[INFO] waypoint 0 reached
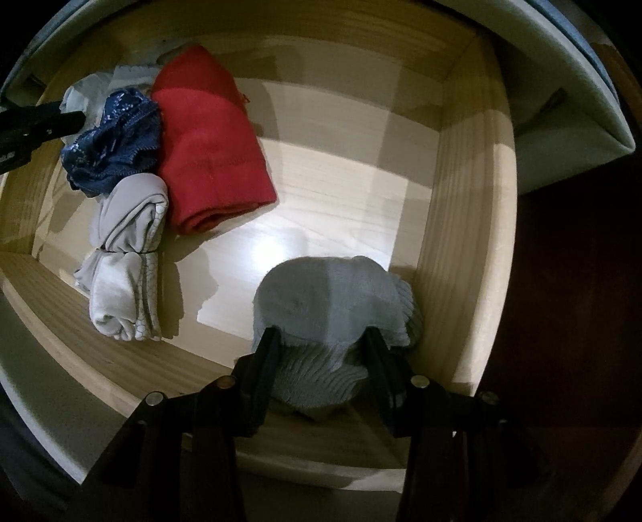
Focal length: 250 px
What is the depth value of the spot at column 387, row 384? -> Roughly 7.7 cm.
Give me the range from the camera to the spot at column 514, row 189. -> The camera is 8.1 cm from the spot at column 514, row 189.
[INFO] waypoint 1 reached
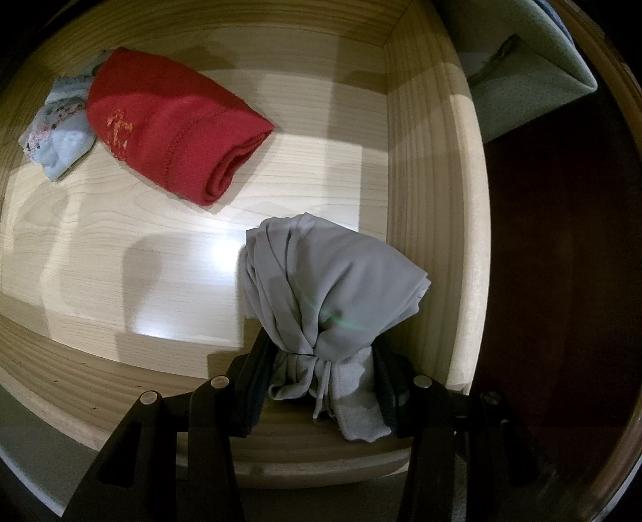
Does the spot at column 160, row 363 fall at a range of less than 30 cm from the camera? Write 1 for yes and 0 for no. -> 1
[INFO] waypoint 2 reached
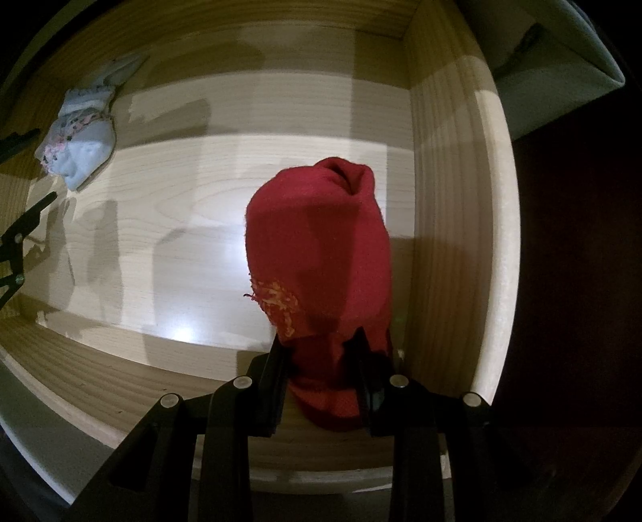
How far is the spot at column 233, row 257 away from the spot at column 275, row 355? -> Approximately 7.4 cm.
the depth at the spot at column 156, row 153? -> Maybe 13.8 cm.
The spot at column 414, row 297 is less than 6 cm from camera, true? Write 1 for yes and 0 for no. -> 0
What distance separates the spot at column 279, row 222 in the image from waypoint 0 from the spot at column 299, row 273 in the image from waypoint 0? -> approx 5.7 cm
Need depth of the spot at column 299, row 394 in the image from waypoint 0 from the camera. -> Close to 10.8 cm.
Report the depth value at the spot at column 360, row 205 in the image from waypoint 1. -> The depth is 14.4 cm.
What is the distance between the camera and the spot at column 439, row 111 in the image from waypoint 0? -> Maybe 15.1 cm.
